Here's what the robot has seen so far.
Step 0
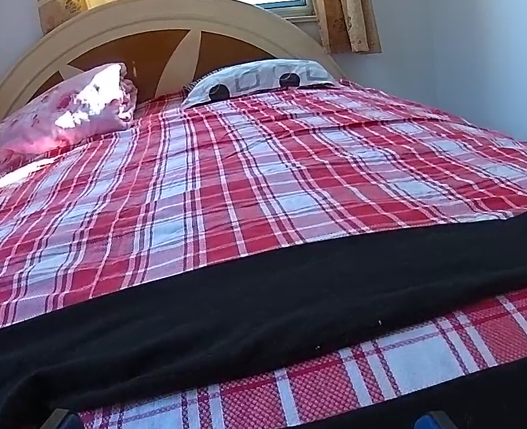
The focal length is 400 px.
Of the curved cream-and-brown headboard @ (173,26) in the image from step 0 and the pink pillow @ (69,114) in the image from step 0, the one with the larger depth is the curved cream-and-brown headboard.
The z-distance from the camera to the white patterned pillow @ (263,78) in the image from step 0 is 57 in.
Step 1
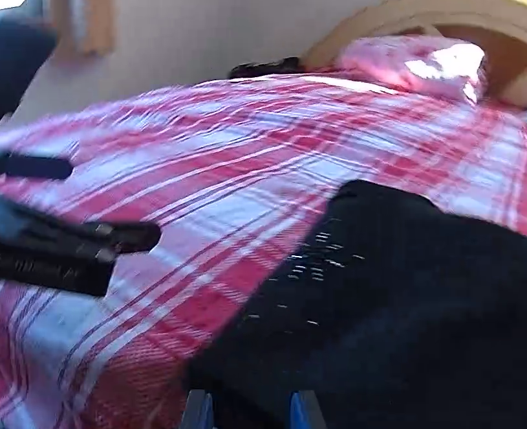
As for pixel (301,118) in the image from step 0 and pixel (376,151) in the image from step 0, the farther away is pixel (301,118) in the image from step 0.
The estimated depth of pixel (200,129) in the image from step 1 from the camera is 22 in.
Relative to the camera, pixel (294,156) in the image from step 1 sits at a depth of 19 in.
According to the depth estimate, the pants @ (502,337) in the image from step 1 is 5 in from the camera.
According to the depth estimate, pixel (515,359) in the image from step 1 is 5 in from the camera.
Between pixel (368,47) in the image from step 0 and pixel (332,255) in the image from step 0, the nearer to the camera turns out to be pixel (332,255) in the image from step 0.
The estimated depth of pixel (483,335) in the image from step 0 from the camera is 8 in.
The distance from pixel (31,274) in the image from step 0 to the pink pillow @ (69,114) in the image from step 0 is 38 in.
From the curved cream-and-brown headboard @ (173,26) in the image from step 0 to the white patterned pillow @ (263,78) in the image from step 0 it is 22 in.
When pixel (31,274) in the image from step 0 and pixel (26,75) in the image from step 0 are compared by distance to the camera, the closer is pixel (31,274) in the image from step 0.
